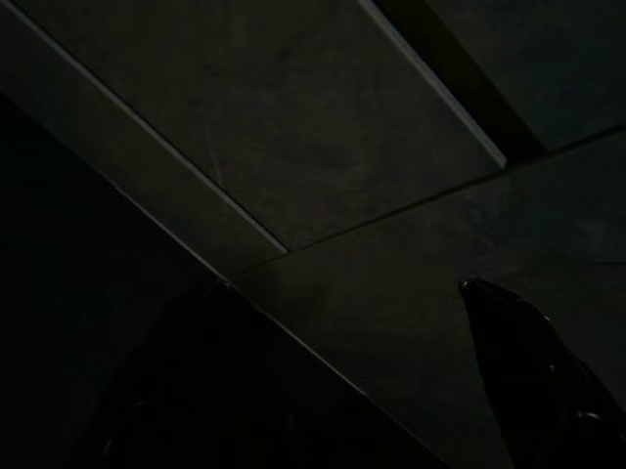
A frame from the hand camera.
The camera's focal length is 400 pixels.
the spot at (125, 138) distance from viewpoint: 39.0 cm
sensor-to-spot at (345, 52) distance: 18.9 cm
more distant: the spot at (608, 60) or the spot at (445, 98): the spot at (445, 98)
